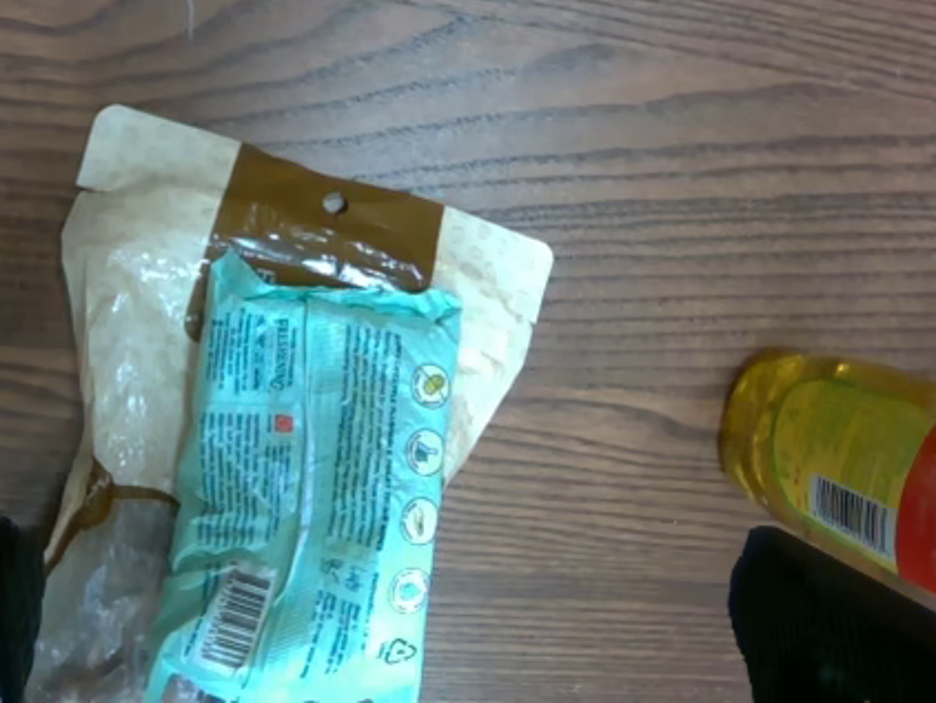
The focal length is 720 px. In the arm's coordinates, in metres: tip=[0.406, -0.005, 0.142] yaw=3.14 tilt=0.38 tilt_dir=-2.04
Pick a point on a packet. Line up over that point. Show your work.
Packet: at (311, 462)
Going straight down, the gripper lands at: (305, 380)
Error right in the image: about 0.002 m
Error up in the image: about -0.023 m
Image right, in the arm's axes = (cos(yaw), sin(yaw)) = (cos(3.14), sin(3.14)) = (-1.000, 0.002)
Image up, in the arm's axes = (-sin(yaw), cos(yaw)) = (-0.002, -1.000)
Move = error right * image right + error up * image up = 0.002 * (-1.000, 0.002) + (-0.023) * (-0.002, -1.000) = (-0.002, 0.023) m
Target = tip + move = (0.406, -0.005) + (-0.002, 0.023) = (0.404, 0.018) m
Length of the move = sqrt((-0.002)^2 + 0.023^2) = 0.023 m
Lined up before the move (within 0.02 m)? 0.023 >= 0.02, so no
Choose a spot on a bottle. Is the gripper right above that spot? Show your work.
Bottle: at (897, 491)
Going straight down, the gripper lands at: (305, 380)
Error right in the image: about 0.175 m
Error up in the image: about -0.035 m
Image right, in the arm's axes = (cos(yaw), sin(yaw)) = (cos(3.14), sin(3.14)) = (-1.000, 0.002)
Image up, in the arm's axes = (-sin(yaw), cos(yaw)) = (-0.002, -1.000)
Move = error right * image right + error up * image up = 0.175 * (-1.000, 0.002) + (-0.035) * (-0.002, -1.000) = (-0.175, 0.035) m
Target = tip + move = (0.406, -0.005) + (-0.175, 0.035) = (0.231, 0.030) m
Length of the move = sqrt((-0.175)^2 + 0.035^2) = 0.178 m
Lined up (within 0.02 m)? 0.178 >= 0.02, so no
